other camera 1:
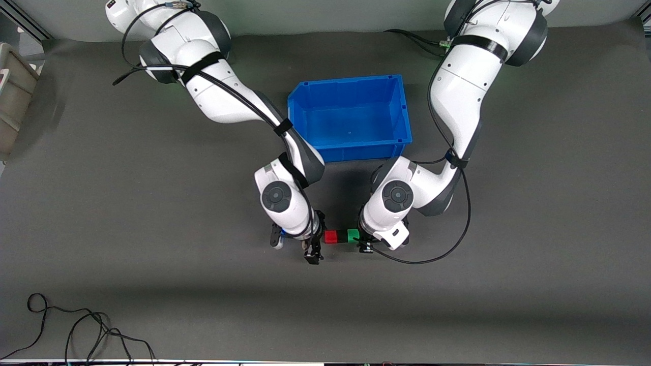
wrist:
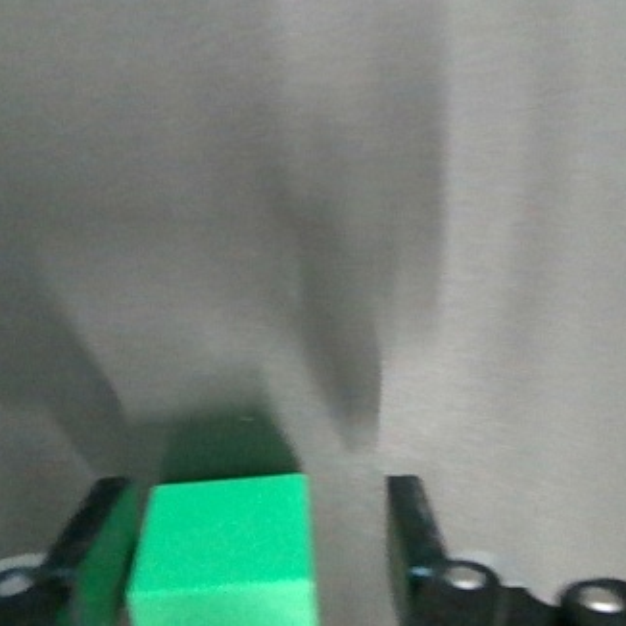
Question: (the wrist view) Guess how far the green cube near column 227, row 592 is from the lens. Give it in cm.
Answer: 13.0 centimeters

